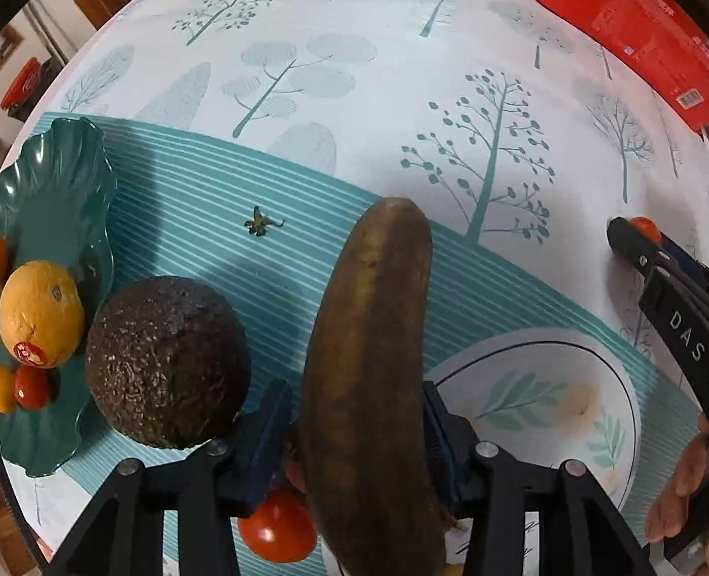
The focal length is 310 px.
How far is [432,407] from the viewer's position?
0.095 m

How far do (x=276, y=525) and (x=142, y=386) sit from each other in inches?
2.85

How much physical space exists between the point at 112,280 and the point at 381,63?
18.1 cm

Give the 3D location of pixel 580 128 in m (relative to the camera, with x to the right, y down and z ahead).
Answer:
(0.150, -0.110, 0.147)

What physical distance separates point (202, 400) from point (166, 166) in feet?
0.426

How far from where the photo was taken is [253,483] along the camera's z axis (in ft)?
0.214

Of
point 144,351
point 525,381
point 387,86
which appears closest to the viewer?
point 144,351

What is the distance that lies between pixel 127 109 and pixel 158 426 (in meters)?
0.206

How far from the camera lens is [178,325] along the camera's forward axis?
0.248 feet

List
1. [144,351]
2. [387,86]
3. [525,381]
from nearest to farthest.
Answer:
1. [144,351]
2. [525,381]
3. [387,86]

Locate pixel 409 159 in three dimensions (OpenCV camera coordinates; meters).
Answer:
(0.026, -0.061, 0.138)

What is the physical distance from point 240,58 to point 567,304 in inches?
9.30

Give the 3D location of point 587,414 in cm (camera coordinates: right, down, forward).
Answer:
(12.6, 6.4, 12.2)

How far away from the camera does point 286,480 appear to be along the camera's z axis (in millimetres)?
103

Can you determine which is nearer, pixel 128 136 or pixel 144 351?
pixel 144 351

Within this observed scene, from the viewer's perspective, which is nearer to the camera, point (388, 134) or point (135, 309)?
point (135, 309)

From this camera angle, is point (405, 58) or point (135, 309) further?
point (405, 58)

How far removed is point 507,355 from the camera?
0.126 metres

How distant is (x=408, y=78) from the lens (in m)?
0.147

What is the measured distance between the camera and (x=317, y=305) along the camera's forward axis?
5.03 inches

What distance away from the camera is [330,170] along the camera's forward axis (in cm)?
13.7

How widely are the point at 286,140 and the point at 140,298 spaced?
102 millimetres

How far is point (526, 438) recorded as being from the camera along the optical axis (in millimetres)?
120
